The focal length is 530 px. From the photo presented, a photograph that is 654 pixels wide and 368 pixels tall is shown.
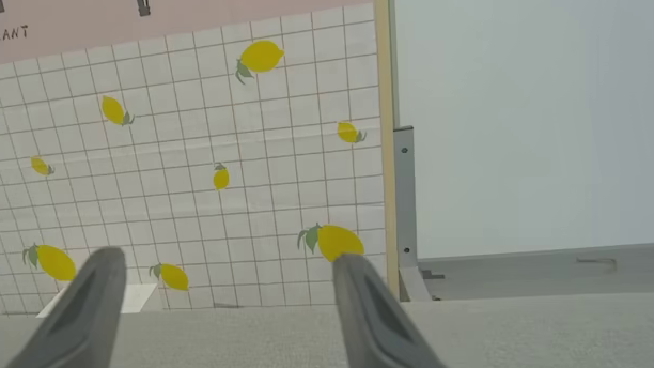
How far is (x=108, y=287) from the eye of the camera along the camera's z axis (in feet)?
0.29

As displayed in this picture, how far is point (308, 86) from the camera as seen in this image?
915 millimetres

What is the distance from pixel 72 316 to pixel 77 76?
941 millimetres

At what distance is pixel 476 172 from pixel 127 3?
0.75 metres

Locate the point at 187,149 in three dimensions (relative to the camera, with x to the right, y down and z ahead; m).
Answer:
(-0.252, -0.065, 0.944)

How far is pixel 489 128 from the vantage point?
112.5cm

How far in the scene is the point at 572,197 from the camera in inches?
46.23

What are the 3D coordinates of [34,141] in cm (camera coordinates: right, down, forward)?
(-55.7, -8.6, 93.4)

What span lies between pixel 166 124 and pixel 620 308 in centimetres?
72.2

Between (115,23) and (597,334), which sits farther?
(115,23)

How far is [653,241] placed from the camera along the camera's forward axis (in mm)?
1210

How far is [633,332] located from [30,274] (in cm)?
104.0

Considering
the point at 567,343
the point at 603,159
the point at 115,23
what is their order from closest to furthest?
the point at 567,343 → the point at 115,23 → the point at 603,159

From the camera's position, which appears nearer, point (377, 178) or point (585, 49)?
point (377, 178)

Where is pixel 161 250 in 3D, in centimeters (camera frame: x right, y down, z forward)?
(-32.3, 13.2, 100.6)

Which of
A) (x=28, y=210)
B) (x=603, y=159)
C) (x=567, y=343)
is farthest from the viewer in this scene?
(x=603, y=159)

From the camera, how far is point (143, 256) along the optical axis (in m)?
1.01

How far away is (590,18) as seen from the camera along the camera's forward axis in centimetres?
107.0

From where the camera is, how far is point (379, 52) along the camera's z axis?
0.89 meters

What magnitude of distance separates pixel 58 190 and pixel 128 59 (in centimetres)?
30.3

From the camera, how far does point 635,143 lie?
114.0cm

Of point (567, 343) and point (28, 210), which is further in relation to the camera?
point (28, 210)

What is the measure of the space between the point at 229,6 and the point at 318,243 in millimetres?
446
